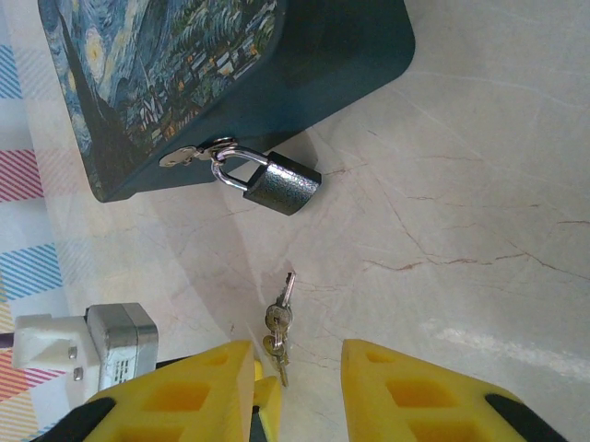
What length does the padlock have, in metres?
About 0.052 m
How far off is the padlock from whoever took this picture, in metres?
About 0.174 m
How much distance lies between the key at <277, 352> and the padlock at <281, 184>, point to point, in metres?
About 0.118 m
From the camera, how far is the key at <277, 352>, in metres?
About 0.233 m
